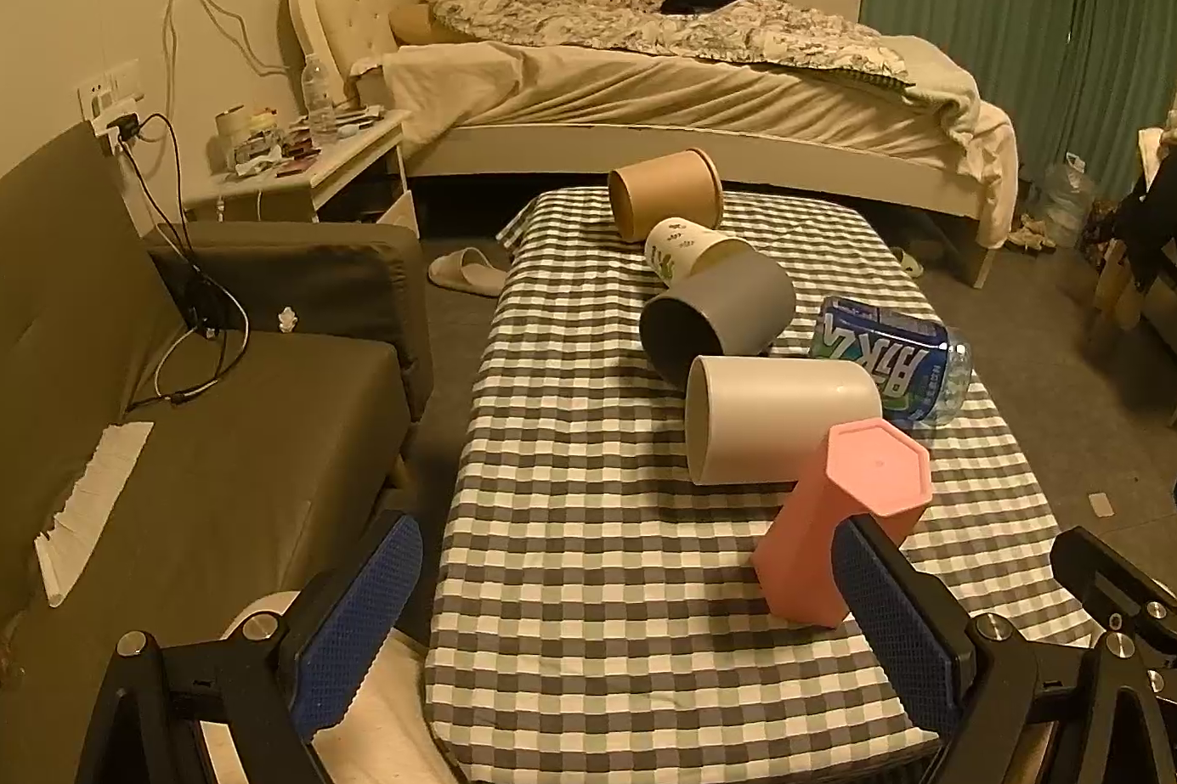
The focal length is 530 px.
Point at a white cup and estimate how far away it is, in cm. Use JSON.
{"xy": [760, 416], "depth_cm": 25.5}
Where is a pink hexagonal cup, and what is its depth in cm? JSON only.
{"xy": [868, 465], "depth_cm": 19.1}
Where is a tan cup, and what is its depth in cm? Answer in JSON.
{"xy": [655, 189], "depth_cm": 45.6}
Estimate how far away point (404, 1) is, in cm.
135.7
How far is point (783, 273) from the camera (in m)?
0.362
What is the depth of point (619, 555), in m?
0.258
